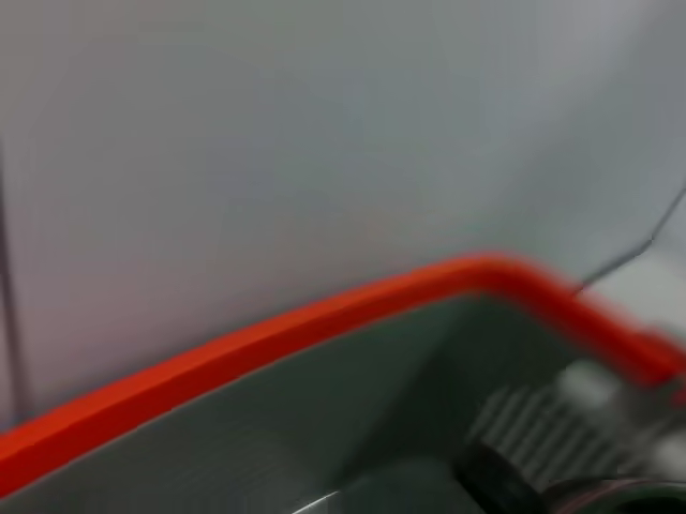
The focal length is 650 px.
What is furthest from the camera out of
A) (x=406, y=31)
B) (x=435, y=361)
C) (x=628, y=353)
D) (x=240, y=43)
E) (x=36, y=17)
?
(x=435, y=361)

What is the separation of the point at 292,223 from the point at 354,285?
0.081 meters

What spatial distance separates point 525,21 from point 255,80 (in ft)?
0.542

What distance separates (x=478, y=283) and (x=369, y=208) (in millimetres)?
86

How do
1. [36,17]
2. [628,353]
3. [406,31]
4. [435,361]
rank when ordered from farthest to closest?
[435,361] → [628,353] → [406,31] → [36,17]

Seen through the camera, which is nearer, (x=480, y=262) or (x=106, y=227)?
(x=106, y=227)

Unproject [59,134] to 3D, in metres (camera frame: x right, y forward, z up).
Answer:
(-0.087, 0.208, 0.040)

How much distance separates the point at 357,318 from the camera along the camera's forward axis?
0.326 metres

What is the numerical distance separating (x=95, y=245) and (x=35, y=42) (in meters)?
0.082

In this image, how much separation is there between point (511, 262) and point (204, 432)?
0.197 m

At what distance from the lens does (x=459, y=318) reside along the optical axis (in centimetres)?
39.1

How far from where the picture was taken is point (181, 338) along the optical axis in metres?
0.307

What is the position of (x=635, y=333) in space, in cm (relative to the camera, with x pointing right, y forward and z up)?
(16.0, 35.3, -3.9)

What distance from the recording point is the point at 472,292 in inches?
15.05

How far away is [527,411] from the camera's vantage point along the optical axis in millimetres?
407

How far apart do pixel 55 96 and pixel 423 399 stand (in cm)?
30.8

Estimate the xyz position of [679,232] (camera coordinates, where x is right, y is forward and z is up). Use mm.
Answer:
(406, 781, 34)

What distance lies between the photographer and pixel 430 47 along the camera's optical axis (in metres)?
0.295

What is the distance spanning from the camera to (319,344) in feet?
1.040

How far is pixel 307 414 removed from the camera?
1.160 ft

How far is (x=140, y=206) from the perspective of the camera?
0.807ft

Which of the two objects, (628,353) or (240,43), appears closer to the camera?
(240,43)

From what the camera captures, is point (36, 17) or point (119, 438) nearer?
point (36, 17)
